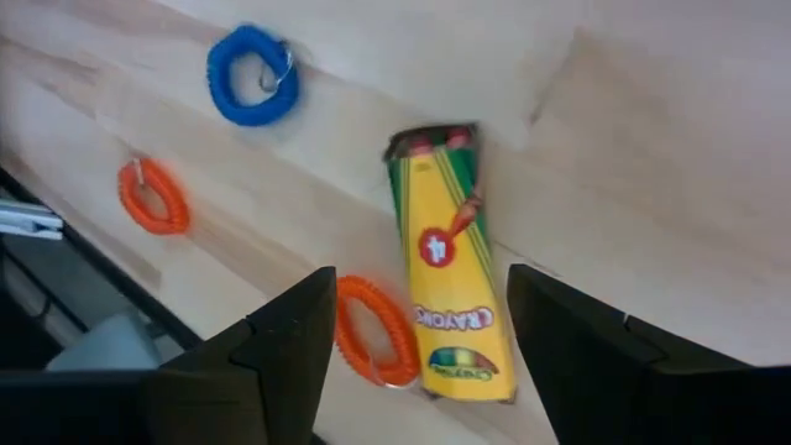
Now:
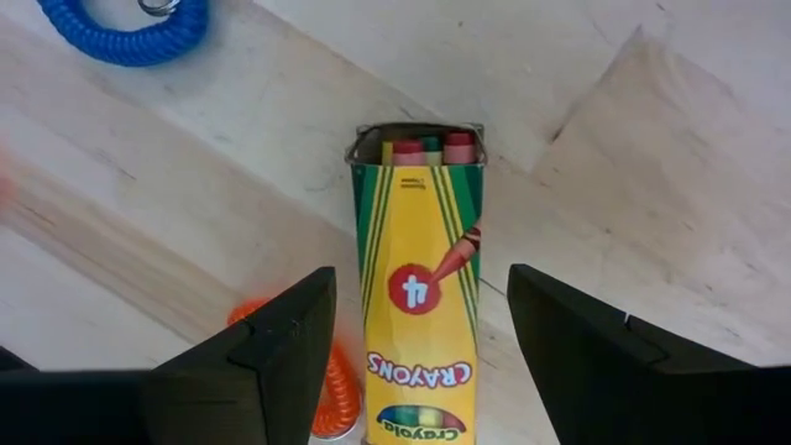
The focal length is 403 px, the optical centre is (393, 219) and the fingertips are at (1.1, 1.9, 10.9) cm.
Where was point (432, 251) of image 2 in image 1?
[443, 216]
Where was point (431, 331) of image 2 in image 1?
[453, 280]
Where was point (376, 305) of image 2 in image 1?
[413, 265]
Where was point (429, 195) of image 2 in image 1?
[435, 174]
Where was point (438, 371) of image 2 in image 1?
[465, 315]
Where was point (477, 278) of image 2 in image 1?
[485, 235]
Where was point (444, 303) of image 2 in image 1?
[459, 256]
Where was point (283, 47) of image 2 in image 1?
[343, 96]
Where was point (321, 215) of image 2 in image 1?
[377, 207]
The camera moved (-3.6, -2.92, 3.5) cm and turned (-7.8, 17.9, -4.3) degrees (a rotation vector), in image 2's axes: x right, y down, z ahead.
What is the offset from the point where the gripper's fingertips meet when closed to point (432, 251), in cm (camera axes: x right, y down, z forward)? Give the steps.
Match in image 1: (443, 216)
Lens distortion: small
Without the rotation = (443, 216) rotated by (7.8, -17.9, 4.3) degrees = (318, 159)
Shift in x = 318 - 432 = -114 px
Pixels from centre = 318 - 393 = -75 px
Depth = (focal length · move right - pixels from centre · move ahead) / shift = (403 · (-3.6) - (-75) · 3.5) / (-114) = (-1450.8 - (-262.5)) / (-114) = -1188.3 / (-114) = 10.4 cm
Right of the camera = (x - centre x) · depth / focal length = (432 - 393) · 10.4 / 403 = 1.0 cm
Down from the camera = (y - centre y) · depth / focal length = (251 - 219) · 10.4 / 403 = 0.8 cm
Offset = (right, down, depth) - fingertips = (1.0, 0.8, 10.4) - (1.1, 1.9, 10.9) = (-0.1, -1.1, -0.5) cm
Between the fingers? maybe
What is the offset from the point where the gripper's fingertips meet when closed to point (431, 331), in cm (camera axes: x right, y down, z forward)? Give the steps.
Match in image 1: (453, 280)
Lens distortion: small
Without the rotation = (453, 280) rotated by (7.8, -17.9, 4.3) degrees = (323, 224)
Shift in x = 323 - 431 = -108 px
Pixels from centre = 323 - 393 = -70 px
Depth = (focal length · move right - pixels from centre · move ahead) / shift = (403 · (-3.6) - (-70) · 3.5) / (-108) = (-1450.8 - (-245)) / (-108) = -1205.8 / (-108) = 11.2 cm
Right of the camera = (x - centre x) · depth / focal length = (431 - 393) · 11.2 / 403 = 1.1 cm
Down from the camera = (y - centre y) · depth / focal length = (331 - 219) · 11.2 / 403 = 3.1 cm
Offset = (right, down, depth) - fingertips = (1.1, 3.1, 11.2) - (1.1, 1.9, 10.9) = (0.0, 1.2, 0.3) cm
Between the fingers? maybe
